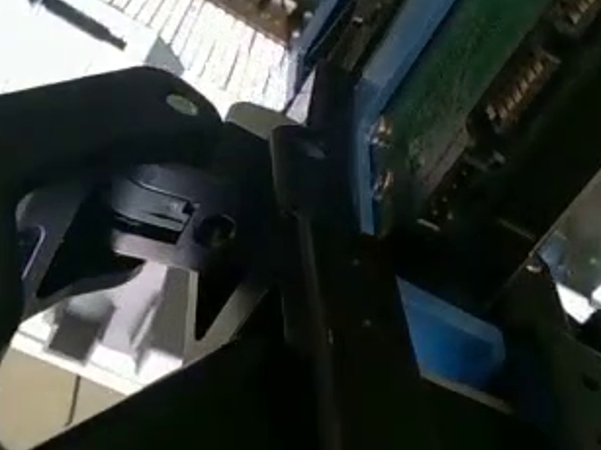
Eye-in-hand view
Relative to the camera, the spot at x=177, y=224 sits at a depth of 10.4 cm.
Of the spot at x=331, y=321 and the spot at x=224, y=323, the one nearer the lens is the spot at x=331, y=321.
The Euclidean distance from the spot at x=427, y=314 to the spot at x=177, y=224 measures 3.5 cm.
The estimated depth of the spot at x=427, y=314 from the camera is 10.1 cm.
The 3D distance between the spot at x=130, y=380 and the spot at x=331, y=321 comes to 62.5 cm.
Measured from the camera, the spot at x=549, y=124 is 9.8 cm away.
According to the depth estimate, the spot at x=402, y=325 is 8.5 cm from the camera.
